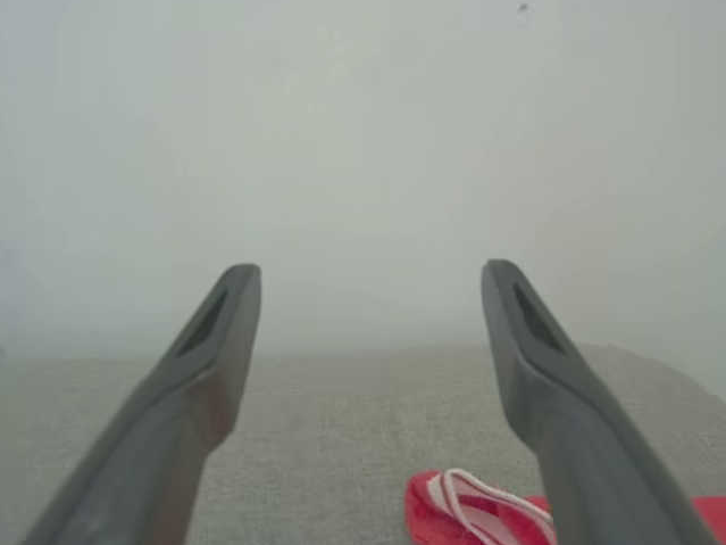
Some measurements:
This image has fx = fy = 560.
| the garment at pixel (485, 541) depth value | 0.19 m. |
